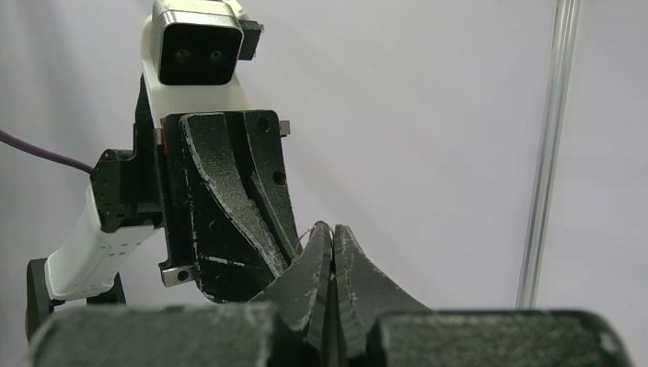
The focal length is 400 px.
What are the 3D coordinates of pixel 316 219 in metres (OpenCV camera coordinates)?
(-0.013, 0.063, 0.699)

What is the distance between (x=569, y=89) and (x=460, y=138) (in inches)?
10.96

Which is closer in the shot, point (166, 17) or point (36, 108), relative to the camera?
point (166, 17)

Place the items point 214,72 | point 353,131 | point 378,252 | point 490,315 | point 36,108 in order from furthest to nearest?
point 378,252
point 353,131
point 36,108
point 214,72
point 490,315

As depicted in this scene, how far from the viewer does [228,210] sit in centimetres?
19.5

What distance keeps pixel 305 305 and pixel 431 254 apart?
2.490 feet

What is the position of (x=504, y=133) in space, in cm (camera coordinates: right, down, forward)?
(38.3, -10.5, 82.4)

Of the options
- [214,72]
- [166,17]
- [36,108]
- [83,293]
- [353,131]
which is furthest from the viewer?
[353,131]

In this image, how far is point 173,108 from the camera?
8.72 inches

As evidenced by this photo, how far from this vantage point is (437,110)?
762 mm

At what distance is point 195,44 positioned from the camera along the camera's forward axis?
0.688ft

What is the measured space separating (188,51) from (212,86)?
2.9 centimetres

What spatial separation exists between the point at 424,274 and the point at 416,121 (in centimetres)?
30.6

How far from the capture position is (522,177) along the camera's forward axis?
853 mm

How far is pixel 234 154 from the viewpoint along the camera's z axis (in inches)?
8.51

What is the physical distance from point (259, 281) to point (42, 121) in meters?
0.524

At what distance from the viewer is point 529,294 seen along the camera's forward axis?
87.7 cm

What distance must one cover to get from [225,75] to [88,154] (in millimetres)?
438

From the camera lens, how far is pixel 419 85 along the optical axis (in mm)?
741

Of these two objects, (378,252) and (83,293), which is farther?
(378,252)

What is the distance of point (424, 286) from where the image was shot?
0.797m

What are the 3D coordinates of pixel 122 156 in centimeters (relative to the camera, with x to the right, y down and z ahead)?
(-16.2, -2.1, 32.5)

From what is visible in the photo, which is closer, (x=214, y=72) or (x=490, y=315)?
(x=490, y=315)
